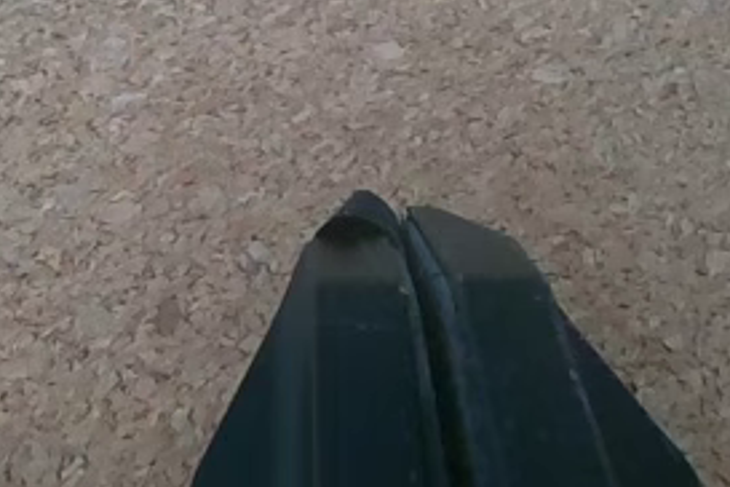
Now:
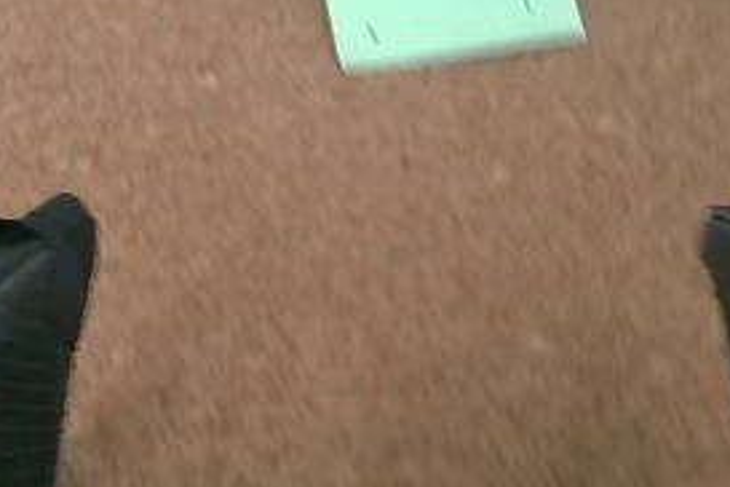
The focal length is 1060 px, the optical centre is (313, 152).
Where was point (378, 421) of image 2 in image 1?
[174, 145]
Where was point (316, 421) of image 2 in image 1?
[96, 147]
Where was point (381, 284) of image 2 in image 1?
out of view
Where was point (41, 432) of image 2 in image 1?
on the gripper
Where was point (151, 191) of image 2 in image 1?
out of view
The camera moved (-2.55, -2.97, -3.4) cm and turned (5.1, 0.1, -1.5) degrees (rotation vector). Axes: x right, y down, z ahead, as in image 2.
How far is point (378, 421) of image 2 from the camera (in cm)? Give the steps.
In image 1: (174, 145)
Lens distortion: small
Corrected for the turn = (174, 145) rotated by (-5.1, -0.1, 1.5) degrees = (171, 236)
Parallax in x = 171 − 378 = -207 px
Pixels from centre = 171 − 313 = -142 px
Depth = (focal length × move right − pixels from centre × move ahead) ÷ parallax = (1060 × (-2.55) − (-142) × (-3.4)) ÷ (-207) = (-2703 − 482.8) ÷ (-207) = -3185.8 ÷ (-207) = 15.4 cm
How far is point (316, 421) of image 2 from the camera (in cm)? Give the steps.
In image 1: (96, 147)
Lens distortion: small
Corrected for the turn = (96, 147) rotated by (-5.1, -0.1, 1.5) degrees = (92, 236)
Parallax in x = 92 − 316 = -224 px
Pixels from centre = 92 − 313 = -221 px
Depth = (focal length × move right − pixels from centre × move ahead) ÷ parallax = (1060 × (-2.55) − (-221) × (-3.4)) ÷ (-224) = (-2703 − 751.4) ÷ (-224) = -3454.4 ÷ (-224) = 15.4 cm
